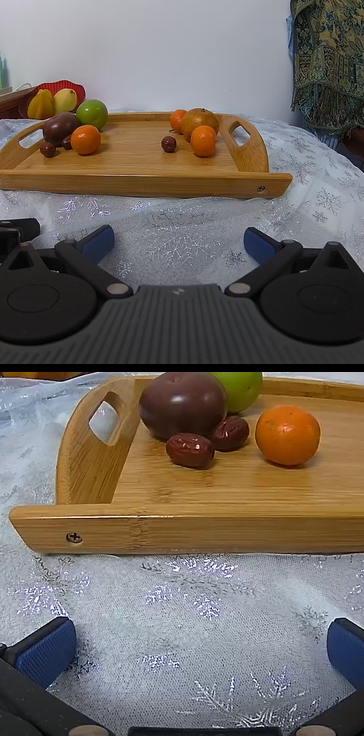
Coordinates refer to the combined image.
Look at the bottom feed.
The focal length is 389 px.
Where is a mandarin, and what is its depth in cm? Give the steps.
Pixel: (288, 436)
Opposite edges: (254, 430), (319, 441)
Size in pixels = √((319 - 254)² + (441 - 430)²) = 66 px
True size ≈ 4.2 cm
Distance = focal length × true size / size in pixels = 389 × 4.2 / 66 = 24.8 cm
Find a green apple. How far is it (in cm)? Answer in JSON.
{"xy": [231, 376], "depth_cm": 29.5}
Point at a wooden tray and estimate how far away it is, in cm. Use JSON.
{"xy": [310, 526], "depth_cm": 17.6}
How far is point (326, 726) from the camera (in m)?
0.06
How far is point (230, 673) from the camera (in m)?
0.14
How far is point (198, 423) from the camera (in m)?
0.26
